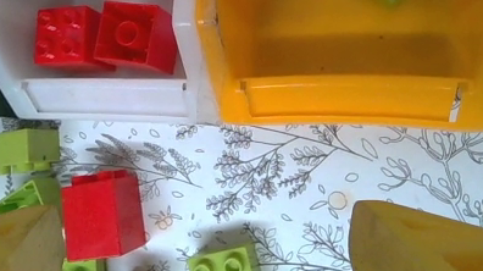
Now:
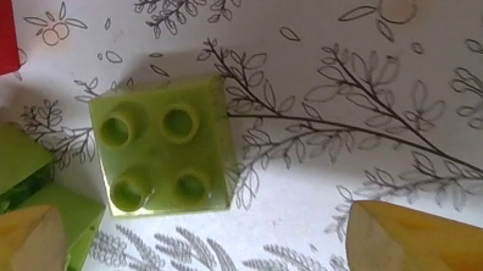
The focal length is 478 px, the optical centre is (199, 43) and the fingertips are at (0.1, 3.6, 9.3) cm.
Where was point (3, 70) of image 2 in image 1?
[139, 244]
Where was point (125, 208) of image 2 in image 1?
out of view
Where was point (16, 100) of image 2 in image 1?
[144, 262]
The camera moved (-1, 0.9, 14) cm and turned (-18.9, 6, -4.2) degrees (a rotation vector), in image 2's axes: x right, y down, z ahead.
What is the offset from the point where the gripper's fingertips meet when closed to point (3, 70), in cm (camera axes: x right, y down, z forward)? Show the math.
Same point in image 1: (139, 244)
Lens distortion: small
Without the rotation = (139, 244) rotated by (18.9, -6, 4.2) degrees = (85, 71)
Shift in x = 85 − 3 = 82 px
Pixels from centre = 85 − 199 = -114 px
Depth = (focal length × move right − pixels from centre × move ahead) / shift = (478 × (-1) − (-114) × 14) / 82 = (-478 − (-1596)) / 82 = 1118 / 82 = 13.6 cm
Right of the camera = (x − centre x) × depth / focal length = (3 − 199) × 13.6 / 478 = -5.6 cm
Down from the camera = (y − centre y) × depth / focal length = (70 − 43) × 13.6 / 478 = 0.8 cm
Offset = (right, down, depth) − fingertips = (-5.6, 0.8, 13.6) − (0.1, 3.6, 9.3) = (-5.7, -2.8, 4.3) cm
Between the fingers? no
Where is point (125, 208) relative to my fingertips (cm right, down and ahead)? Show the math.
Same point in image 1: out of view, so can't triangulate
Depth ≈ 11.8 cm
Right of the camera = (x − centre x) × depth / focal length = (125 − 199) × 11.8 / 478 = -1.8 cm
Down from the camera = (y − centre y) × depth / focal length = (208 − 43) × 11.8 / 478 = 4.1 cm
Offset = (right, down, depth) − fingertips = (-1.8, 4.1, 11.8) − (0.1, 3.6, 9.3) = (-1.9, 0.5, 2.5) cm
Between the fingers? no
